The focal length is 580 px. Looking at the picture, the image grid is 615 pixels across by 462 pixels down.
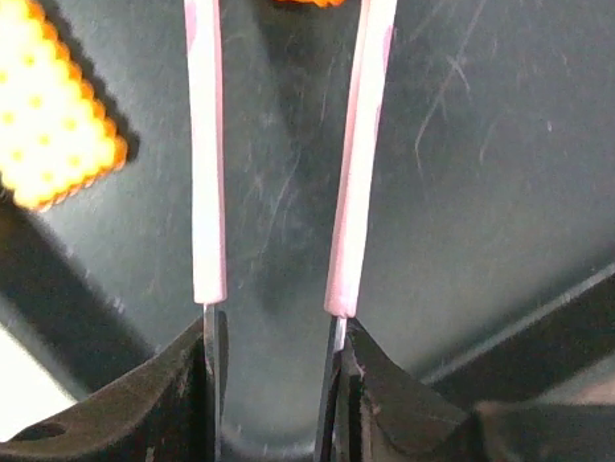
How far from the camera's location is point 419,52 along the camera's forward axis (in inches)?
6.23

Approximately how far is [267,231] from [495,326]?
8.0 centimetres

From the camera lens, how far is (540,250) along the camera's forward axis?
0.18m

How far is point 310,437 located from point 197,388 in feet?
0.29

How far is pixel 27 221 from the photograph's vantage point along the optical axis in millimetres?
162

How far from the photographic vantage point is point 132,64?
15.4 cm

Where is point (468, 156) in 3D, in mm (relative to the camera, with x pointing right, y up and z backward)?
(47, 21, -168)

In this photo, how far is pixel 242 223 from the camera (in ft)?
0.55

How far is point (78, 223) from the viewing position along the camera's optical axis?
16.5 centimetres

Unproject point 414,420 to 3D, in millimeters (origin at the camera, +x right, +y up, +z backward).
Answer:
(15, -27, -79)

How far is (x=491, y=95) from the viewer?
0.535 ft

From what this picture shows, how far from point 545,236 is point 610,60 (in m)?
0.05

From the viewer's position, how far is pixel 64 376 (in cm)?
15.3

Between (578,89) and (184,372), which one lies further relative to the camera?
(578,89)

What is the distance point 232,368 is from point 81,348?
4.7cm

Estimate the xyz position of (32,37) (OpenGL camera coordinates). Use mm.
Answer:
(-68, 47, -142)

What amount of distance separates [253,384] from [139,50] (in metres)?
0.10

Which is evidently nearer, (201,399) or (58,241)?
(201,399)

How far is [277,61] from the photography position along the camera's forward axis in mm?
156

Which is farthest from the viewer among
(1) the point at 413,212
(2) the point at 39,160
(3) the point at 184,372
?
(1) the point at 413,212

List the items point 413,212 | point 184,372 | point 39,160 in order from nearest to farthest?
point 184,372 < point 39,160 < point 413,212

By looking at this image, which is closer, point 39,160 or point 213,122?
point 213,122

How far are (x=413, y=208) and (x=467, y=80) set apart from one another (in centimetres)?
3.9
